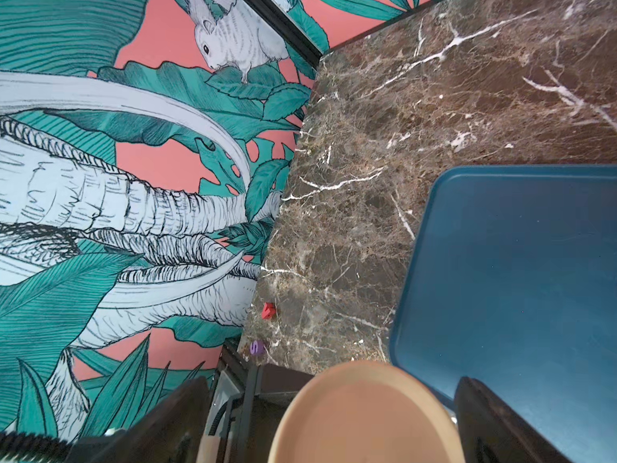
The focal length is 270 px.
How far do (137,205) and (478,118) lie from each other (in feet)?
1.900

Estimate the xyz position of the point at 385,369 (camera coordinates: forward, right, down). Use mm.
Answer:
(112, 33, 56)

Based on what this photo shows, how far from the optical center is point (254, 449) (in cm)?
17.7

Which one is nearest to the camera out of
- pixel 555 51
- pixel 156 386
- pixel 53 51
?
pixel 555 51

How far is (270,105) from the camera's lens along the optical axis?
0.663 meters

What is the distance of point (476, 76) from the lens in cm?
36.4

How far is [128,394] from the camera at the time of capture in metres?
0.542

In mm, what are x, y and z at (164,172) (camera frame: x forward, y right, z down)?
(541, -275, -105)

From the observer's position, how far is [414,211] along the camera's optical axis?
0.386 metres

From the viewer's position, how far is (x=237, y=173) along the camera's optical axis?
2.069 feet

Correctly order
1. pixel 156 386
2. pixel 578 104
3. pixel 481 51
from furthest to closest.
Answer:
pixel 156 386
pixel 481 51
pixel 578 104

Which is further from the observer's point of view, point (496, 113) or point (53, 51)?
point (53, 51)

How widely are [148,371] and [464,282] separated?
1.971 feet

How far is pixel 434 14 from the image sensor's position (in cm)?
44.5

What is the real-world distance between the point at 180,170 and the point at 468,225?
0.524 meters

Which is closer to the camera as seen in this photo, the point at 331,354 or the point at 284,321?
the point at 331,354

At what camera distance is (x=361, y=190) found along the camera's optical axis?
18.51 inches

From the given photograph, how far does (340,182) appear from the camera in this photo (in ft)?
1.686

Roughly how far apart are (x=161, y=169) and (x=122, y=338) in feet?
1.000

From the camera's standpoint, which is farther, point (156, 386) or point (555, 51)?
point (156, 386)

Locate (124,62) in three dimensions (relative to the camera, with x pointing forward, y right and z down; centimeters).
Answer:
(49.1, -31.2, -27.1)

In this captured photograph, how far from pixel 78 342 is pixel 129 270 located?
0.430 feet

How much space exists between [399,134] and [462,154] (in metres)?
0.117
